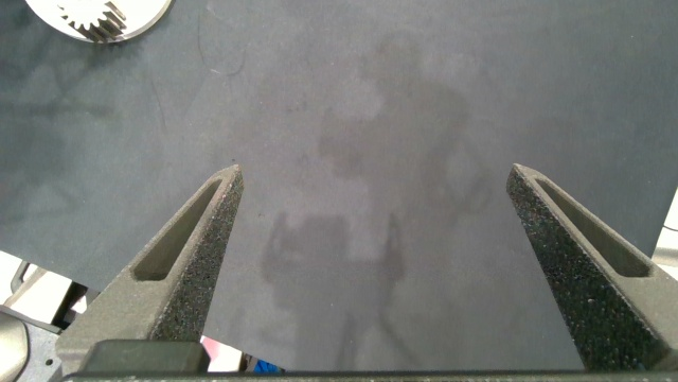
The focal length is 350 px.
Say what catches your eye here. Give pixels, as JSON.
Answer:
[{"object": "disc", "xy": [148, 11]}]

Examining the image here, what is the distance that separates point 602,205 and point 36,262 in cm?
54.1

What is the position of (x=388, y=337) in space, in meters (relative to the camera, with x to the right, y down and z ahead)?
(0.042, 0.139, 0.326)

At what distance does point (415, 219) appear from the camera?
1.090 feet

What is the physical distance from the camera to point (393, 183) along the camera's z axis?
1.090 feet

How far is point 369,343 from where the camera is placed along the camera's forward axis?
12.77 inches

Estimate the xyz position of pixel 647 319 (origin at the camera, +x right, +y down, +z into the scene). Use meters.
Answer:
(0.060, 0.025, 0.067)

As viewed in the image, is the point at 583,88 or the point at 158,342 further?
the point at 583,88

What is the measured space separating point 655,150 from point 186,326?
0.456 meters

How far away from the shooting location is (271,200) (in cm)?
32.3

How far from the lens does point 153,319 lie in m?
0.069

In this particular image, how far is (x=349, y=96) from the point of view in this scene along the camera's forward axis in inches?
13.09

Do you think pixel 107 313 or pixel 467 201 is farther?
pixel 467 201

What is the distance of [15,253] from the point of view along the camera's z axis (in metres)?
0.305

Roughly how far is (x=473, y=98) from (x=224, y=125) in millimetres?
244

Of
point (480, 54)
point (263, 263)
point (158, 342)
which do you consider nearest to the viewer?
point (158, 342)

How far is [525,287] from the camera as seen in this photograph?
0.337 meters

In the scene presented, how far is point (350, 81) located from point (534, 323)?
0.978ft
